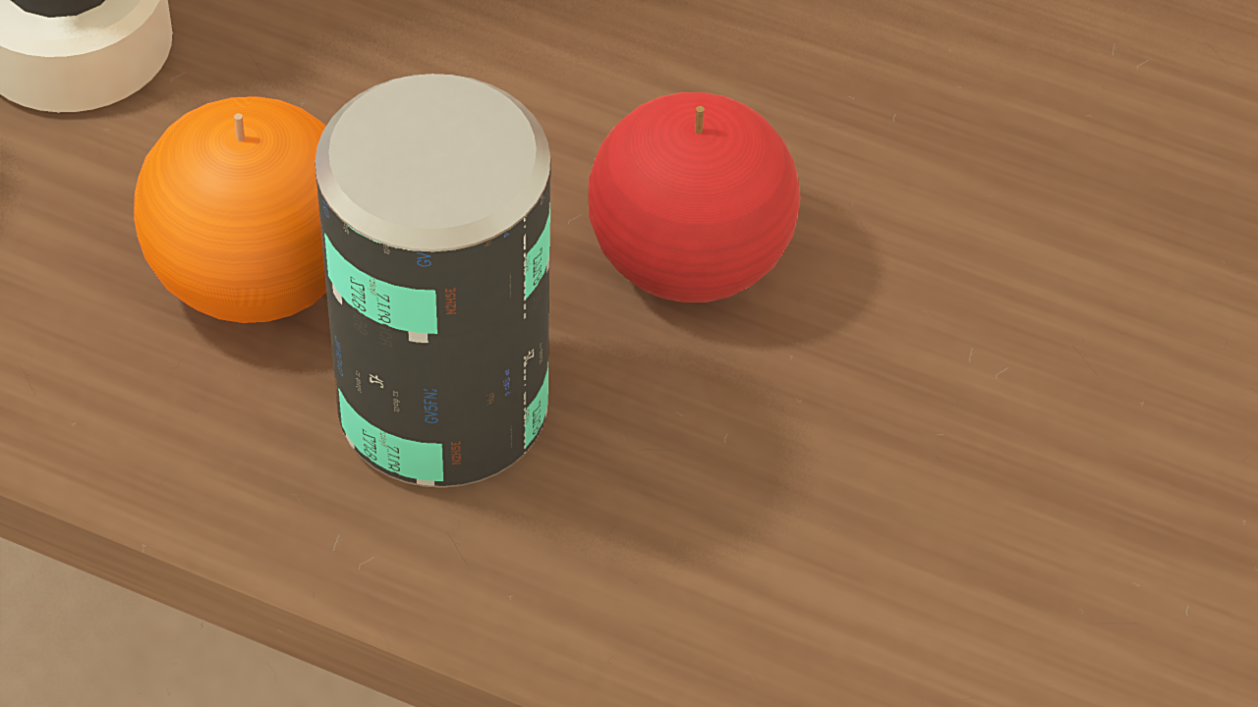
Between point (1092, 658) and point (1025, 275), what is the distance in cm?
14.7

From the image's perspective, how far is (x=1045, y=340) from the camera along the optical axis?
0.89 metres

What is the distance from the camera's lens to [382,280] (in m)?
0.77

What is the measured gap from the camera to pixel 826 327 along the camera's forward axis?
88.9cm

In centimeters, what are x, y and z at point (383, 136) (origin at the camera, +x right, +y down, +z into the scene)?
(-6.9, -6.1, 77.0)

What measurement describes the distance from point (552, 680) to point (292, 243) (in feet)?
0.52

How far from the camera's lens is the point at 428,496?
2.767 feet

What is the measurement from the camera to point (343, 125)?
0.77m

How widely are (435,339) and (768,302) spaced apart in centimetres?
15.1

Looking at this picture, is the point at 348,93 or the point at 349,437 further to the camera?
the point at 348,93

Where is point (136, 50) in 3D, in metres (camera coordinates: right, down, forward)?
(-0.166, -0.102, 0.924)

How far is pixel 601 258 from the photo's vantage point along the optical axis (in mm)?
903

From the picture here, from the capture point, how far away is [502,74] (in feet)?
3.13

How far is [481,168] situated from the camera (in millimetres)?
764

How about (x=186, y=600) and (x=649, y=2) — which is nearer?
(x=186, y=600)

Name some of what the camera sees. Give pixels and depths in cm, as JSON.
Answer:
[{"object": "can", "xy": [437, 276], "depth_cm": 76.0}]

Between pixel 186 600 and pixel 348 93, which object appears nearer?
pixel 186 600
